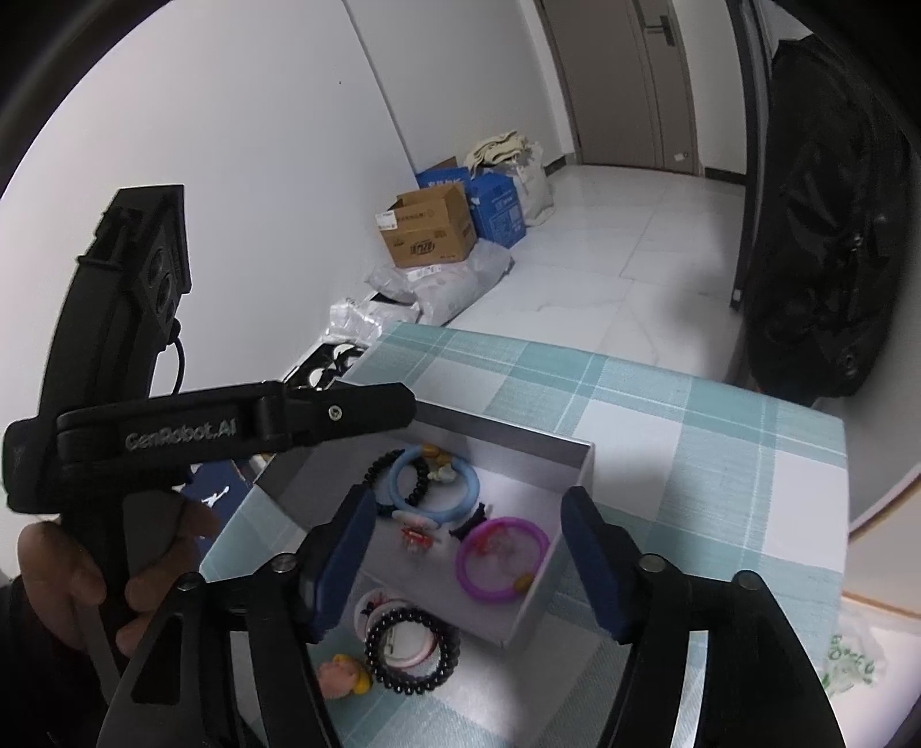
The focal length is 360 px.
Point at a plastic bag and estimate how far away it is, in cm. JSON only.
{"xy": [442, 289], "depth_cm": 102.0}
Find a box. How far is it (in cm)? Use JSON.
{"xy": [426, 226], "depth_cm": 99.6}
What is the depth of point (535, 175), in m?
1.262
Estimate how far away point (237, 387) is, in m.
0.075
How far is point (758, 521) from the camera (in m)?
0.148
